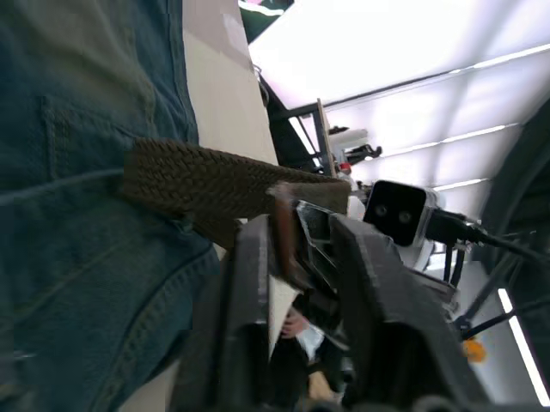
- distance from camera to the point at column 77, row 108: 184 millimetres
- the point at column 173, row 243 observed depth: 240 millimetres
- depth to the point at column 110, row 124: 207 millimetres
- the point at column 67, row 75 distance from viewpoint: 182 millimetres
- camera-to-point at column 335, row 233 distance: 93 millimetres
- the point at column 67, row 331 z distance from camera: 140 millimetres
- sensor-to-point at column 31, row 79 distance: 160 millimetres
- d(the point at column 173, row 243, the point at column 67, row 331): 105 millimetres
